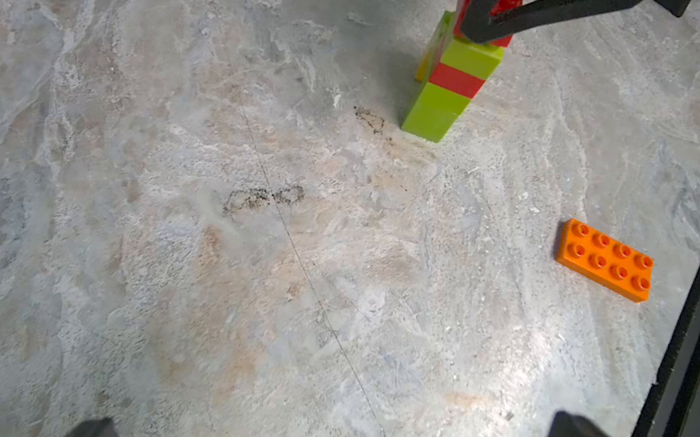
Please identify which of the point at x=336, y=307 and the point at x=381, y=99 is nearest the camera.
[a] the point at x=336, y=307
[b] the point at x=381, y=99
[a]
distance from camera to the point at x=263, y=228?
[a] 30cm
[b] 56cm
[a]
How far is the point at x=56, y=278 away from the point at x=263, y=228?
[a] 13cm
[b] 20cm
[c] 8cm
[a]
